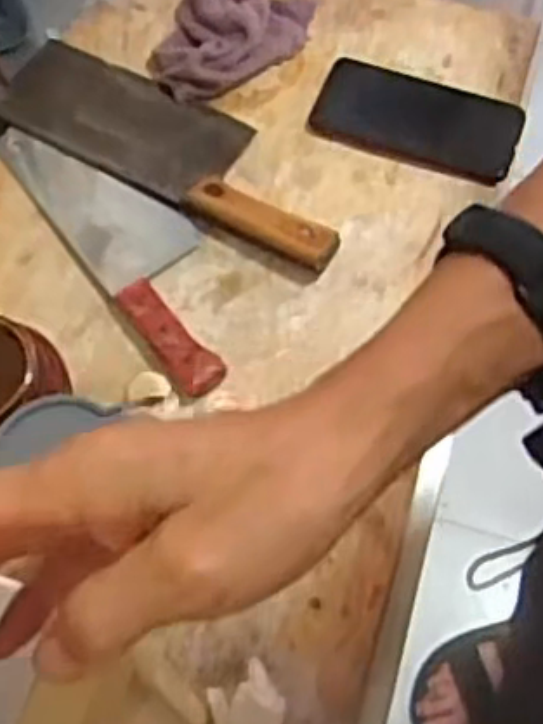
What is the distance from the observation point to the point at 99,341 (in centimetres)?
76.1

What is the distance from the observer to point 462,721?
1403 millimetres

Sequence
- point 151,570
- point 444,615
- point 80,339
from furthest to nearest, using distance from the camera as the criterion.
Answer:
point 444,615
point 80,339
point 151,570

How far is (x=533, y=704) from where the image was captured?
1.38 meters

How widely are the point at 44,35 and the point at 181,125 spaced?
0.615ft

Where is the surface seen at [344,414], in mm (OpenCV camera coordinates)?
(24, 17, 356)

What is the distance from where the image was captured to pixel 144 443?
344 millimetres

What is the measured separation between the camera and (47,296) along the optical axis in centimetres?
77.6

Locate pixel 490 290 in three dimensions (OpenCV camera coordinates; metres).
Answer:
(0.079, -0.026, 0.384)

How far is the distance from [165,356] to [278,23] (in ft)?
1.03

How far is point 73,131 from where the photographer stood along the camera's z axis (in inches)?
32.59

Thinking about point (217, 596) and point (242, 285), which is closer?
point (217, 596)

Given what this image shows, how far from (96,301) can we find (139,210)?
7.8cm

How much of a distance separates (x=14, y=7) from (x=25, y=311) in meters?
0.29

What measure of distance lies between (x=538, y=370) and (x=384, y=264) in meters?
0.40

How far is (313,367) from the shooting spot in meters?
0.76

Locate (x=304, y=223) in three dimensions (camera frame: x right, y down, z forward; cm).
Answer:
(2.4, -10.1, 77.2)

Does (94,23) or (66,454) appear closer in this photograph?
(66,454)

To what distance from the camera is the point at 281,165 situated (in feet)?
2.73

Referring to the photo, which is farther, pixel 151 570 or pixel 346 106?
pixel 346 106

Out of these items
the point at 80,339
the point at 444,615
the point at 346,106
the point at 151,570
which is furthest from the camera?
the point at 444,615

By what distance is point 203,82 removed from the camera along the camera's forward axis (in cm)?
84.0

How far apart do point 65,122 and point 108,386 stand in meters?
0.22
